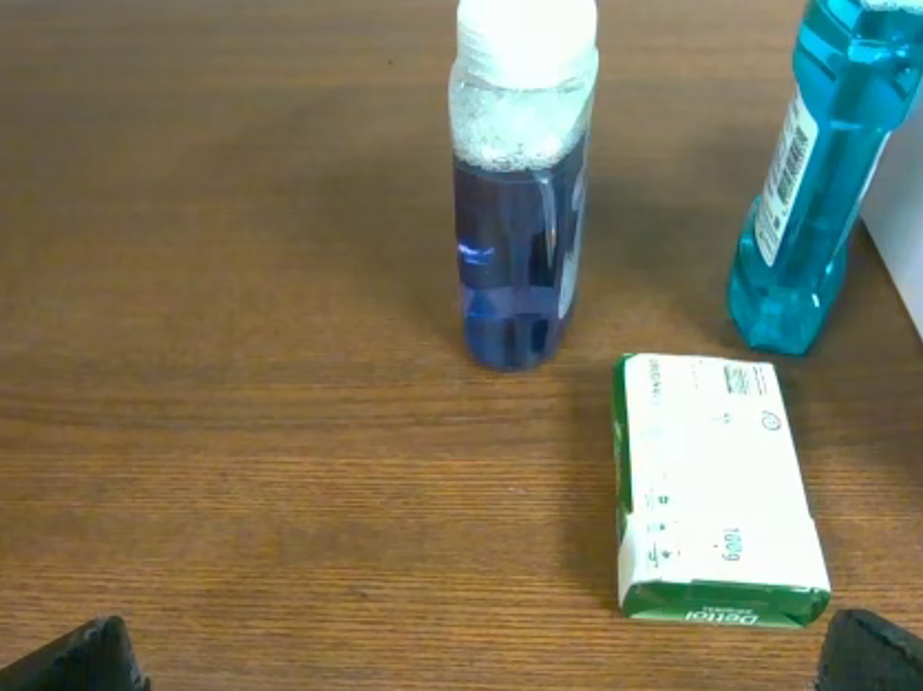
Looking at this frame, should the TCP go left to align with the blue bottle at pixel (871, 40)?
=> no
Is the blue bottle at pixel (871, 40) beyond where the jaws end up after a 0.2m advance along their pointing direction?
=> no
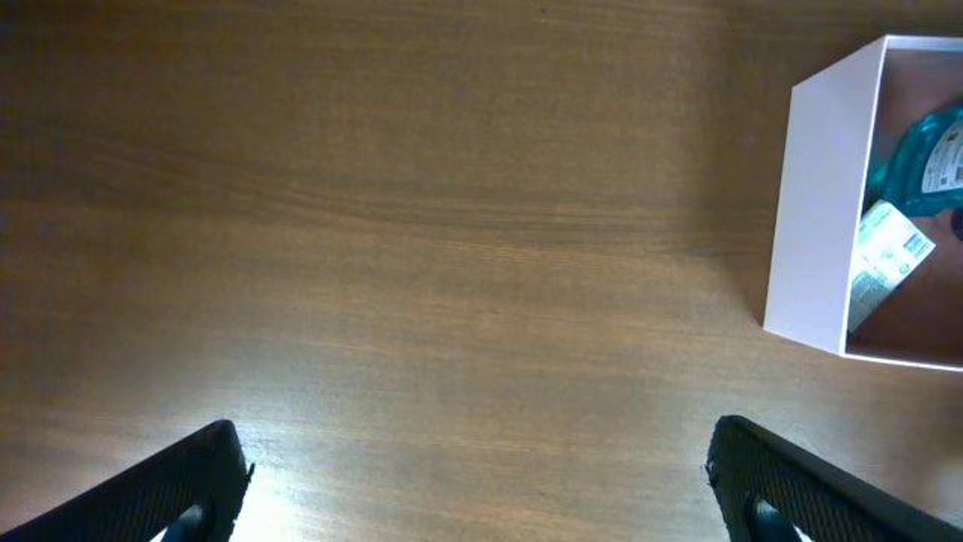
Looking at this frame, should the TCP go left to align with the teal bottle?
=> no
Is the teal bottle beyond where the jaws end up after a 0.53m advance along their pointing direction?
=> no
